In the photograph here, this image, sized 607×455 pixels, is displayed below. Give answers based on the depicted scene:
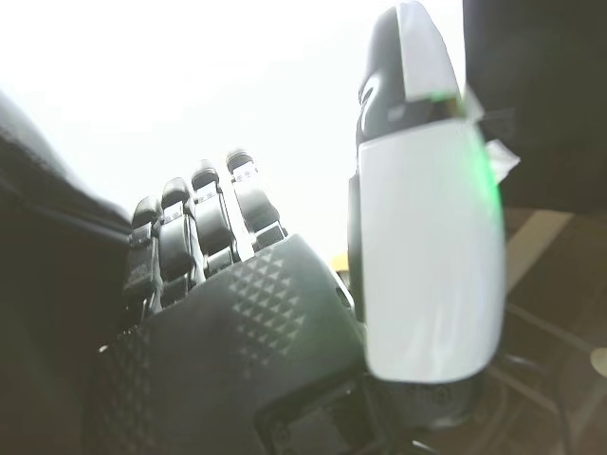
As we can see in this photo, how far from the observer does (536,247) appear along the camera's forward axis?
186.8cm

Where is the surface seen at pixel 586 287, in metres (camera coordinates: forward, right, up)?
(1.696, 1.508, -0.179)

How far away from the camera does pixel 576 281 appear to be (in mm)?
1727

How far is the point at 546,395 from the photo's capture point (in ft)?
5.221

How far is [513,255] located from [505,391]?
2.640 feet

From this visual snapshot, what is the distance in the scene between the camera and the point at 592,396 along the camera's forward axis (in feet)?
4.890

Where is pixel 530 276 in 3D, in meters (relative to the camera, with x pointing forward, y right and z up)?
(1.830, 1.277, -0.123)

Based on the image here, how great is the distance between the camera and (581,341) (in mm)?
1609

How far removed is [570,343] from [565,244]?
0.584 m

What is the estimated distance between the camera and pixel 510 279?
1873 millimetres

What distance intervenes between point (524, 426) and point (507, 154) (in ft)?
5.326

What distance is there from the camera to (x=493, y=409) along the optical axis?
1703mm

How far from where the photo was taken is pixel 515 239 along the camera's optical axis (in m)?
1.935

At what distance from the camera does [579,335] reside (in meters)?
1.625

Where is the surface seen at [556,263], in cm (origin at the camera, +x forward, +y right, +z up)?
(179.8, 141.2, -4.9)
